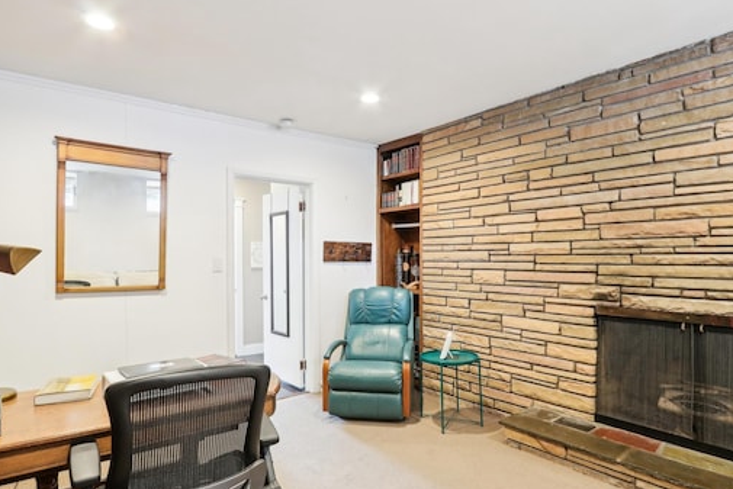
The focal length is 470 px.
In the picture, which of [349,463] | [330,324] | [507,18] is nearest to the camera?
[507,18]

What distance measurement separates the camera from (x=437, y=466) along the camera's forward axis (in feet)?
9.39

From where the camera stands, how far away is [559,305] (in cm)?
331

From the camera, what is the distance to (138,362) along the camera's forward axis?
3408 millimetres

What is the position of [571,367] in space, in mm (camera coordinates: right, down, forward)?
(1425, 861, 3233)

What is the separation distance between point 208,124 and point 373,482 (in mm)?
2935

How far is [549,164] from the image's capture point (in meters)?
3.39

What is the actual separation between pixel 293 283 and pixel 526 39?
120 inches

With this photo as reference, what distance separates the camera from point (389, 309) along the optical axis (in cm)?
418

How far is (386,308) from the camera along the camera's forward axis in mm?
4192

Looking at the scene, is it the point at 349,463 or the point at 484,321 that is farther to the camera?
the point at 484,321

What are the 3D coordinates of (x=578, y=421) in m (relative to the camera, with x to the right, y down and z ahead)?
(1.42, 1.19, 3.11)

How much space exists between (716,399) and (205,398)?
275 cm

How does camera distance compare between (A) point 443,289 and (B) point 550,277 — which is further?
(A) point 443,289

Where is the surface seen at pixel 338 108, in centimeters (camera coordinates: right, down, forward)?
(-22, -108, 372)

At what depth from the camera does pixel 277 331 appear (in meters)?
5.00

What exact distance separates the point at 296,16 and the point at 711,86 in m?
2.29

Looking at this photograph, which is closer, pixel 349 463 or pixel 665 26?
pixel 665 26

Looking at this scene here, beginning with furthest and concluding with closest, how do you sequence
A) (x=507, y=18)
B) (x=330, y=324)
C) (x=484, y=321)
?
(x=330, y=324), (x=484, y=321), (x=507, y=18)

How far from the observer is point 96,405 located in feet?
5.93

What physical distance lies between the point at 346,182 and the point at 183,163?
1605mm

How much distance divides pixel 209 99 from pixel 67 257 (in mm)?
1494

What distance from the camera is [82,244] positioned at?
3.24 metres
